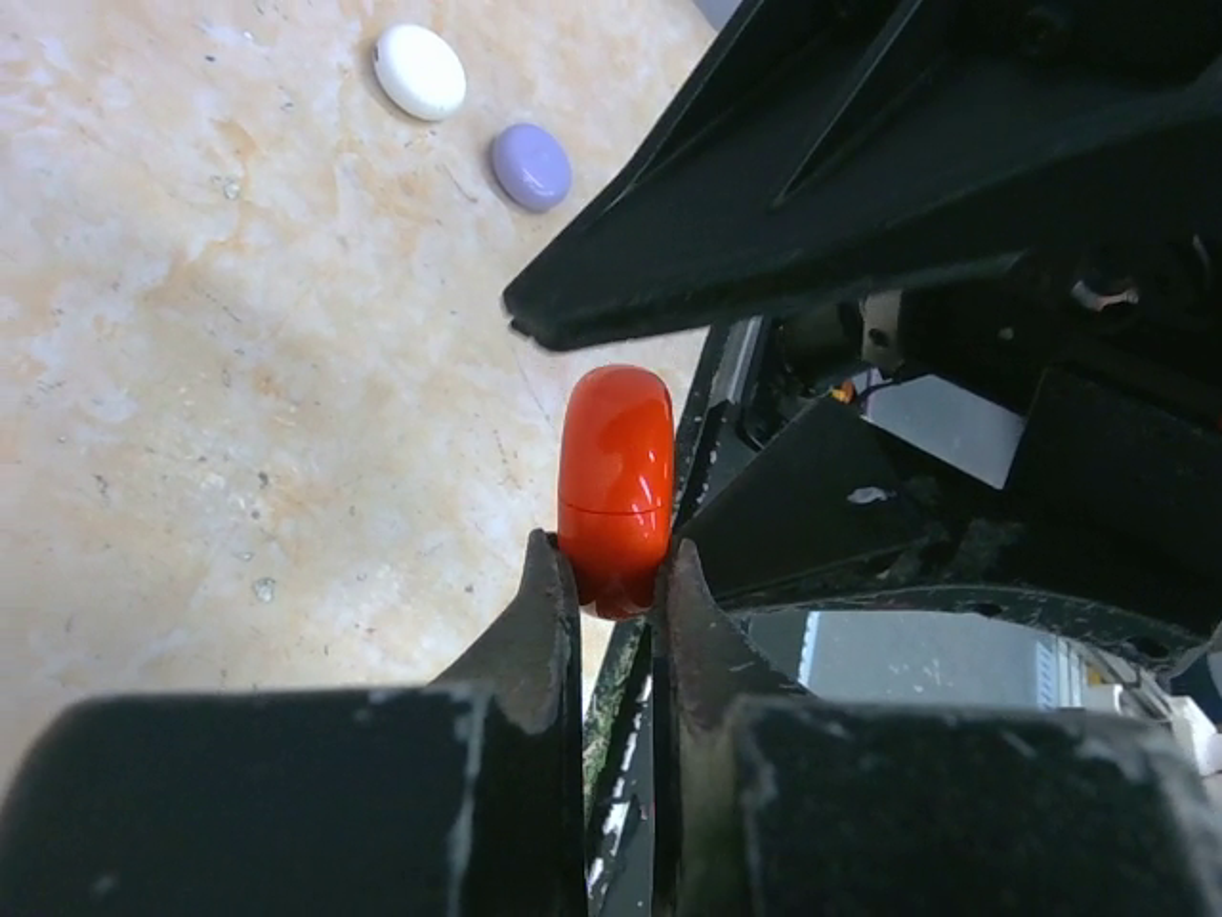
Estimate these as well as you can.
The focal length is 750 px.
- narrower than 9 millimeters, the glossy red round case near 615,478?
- No
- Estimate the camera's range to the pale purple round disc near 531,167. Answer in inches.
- Approx. 16.4 inches
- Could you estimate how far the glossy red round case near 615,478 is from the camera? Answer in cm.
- Approx. 12.3 centimeters
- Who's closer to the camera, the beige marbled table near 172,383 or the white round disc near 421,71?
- The beige marbled table
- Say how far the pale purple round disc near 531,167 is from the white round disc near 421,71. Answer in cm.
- Approx. 7.3 centimeters
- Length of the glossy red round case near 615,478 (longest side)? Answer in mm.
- Approx. 45 millimeters
